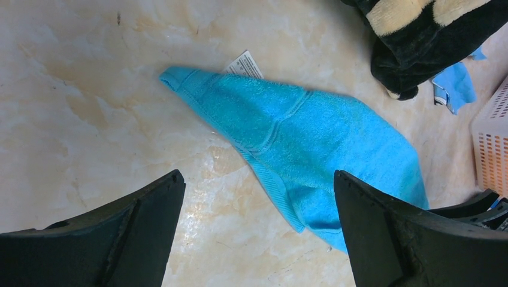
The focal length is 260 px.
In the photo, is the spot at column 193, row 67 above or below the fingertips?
above
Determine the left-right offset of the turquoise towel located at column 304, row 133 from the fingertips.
1.8 in to the right
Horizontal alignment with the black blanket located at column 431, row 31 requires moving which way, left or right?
right
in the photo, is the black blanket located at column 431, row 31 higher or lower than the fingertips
higher
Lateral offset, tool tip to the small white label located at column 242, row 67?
0.6 in to the left
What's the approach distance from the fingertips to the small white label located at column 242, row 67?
approximately 4.7 in
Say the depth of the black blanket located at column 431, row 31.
approximately 9.4 in
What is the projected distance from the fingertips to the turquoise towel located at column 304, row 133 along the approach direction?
approximately 3.9 in
